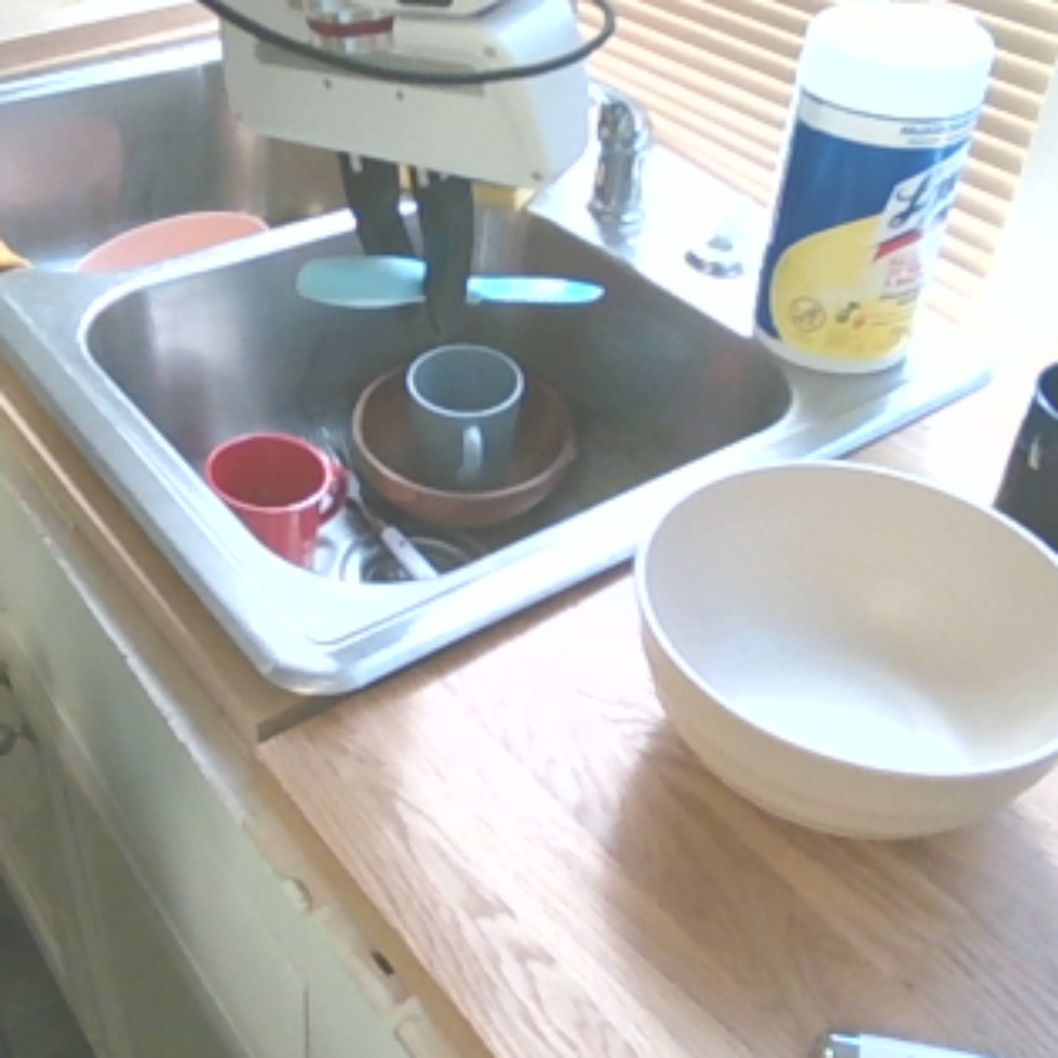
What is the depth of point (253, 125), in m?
0.670
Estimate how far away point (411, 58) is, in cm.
56.3
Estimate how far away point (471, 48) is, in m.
0.529
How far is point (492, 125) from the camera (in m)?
0.555
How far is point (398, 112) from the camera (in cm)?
59.1
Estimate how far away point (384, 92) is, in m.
0.590
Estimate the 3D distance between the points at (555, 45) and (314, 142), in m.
0.146
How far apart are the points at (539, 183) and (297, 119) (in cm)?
14.6
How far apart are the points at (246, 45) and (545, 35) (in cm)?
16.7
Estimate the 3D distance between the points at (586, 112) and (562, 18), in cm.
4.0
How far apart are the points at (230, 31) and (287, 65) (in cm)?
3.7
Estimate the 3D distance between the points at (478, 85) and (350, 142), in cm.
9.0
